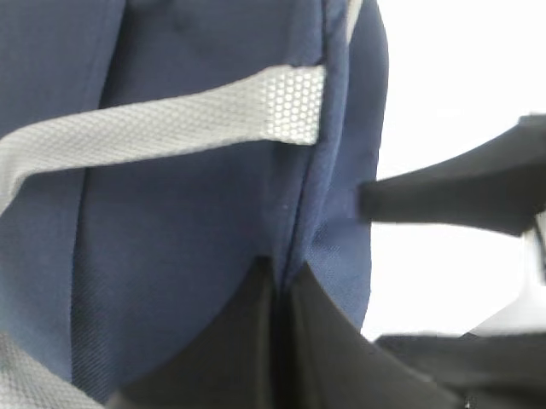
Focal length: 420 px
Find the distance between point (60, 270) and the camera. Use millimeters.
135 millimeters
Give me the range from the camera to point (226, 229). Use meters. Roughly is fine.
0.13 meters
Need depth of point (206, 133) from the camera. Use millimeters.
117 millimeters
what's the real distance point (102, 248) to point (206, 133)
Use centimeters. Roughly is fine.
5 centimeters
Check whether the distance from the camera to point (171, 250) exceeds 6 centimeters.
yes
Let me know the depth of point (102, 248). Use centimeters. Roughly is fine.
13 centimeters
